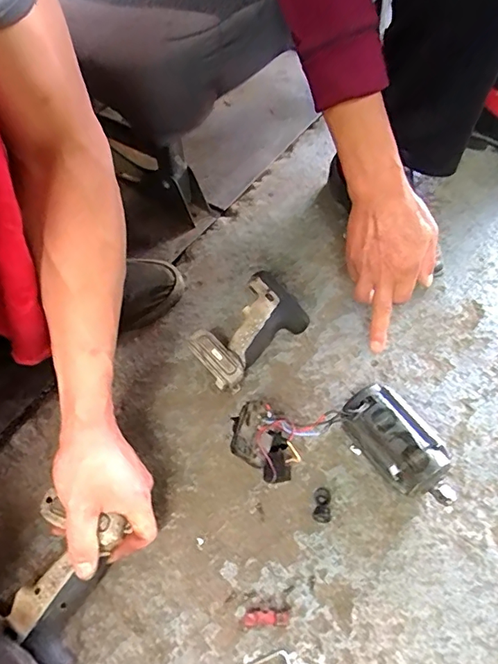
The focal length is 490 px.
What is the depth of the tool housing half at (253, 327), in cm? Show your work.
Opposite edges: (206, 369), (290, 293)
True size ≈ 14.3 cm
Size in the image = √((290 - 206)² + (369 - 293)²) = 113 px
Distance from the camera = focal length · true size / size in the image = 490 · 14.3 / 113 = 62.0 cm
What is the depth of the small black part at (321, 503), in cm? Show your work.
Opposite edges: (321, 487), (321, 523)
True size ≈ 3.8 cm
Size in the image = 523 - 487 = 36 px
Distance from the camera = focal length · true size / size in the image = 490 · 3.8 / 36 = 51.7 cm
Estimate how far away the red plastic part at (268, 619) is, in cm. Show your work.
Opposite edges: (242, 619), (289, 616)
True size ≈ 4.4 cm
Size in the image = √((289 - 242)² + (619 - 616)²) = 47 px
Distance from the camera = focal length · true size / size in the image = 490 · 4.4 / 47 = 45.9 cm
